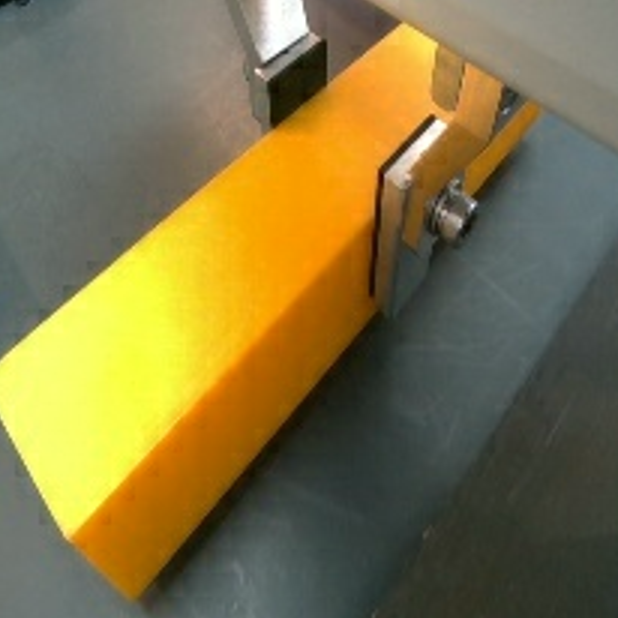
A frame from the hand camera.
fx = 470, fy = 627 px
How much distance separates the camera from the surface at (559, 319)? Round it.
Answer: 16 centimetres
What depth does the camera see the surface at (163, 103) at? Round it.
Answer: 21 centimetres
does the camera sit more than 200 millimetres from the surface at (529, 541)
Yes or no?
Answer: no
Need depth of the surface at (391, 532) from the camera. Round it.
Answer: 13 centimetres
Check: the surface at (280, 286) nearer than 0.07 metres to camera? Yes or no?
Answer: no
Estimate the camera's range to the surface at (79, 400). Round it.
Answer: 10 centimetres
